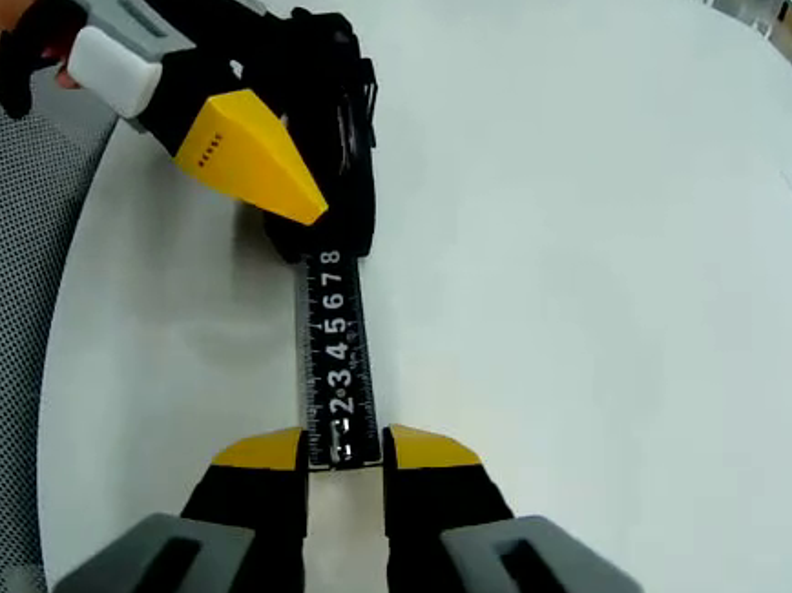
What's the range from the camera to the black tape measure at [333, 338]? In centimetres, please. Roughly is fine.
About 13 centimetres from the camera.

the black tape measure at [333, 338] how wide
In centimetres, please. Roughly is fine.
Somewhere near 2 centimetres.

